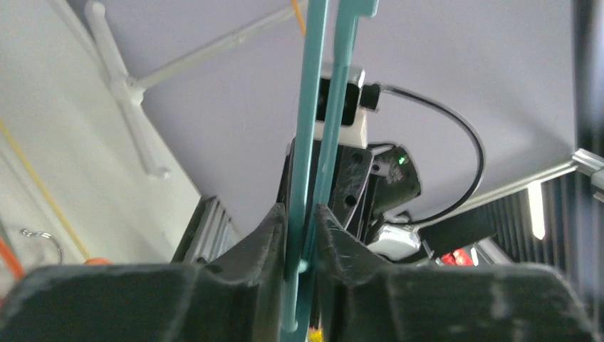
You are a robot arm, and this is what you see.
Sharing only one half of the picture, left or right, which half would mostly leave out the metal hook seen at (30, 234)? Right
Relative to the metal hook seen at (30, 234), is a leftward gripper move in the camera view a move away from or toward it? Toward
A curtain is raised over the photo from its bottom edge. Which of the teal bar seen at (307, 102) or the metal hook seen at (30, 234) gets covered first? The metal hook
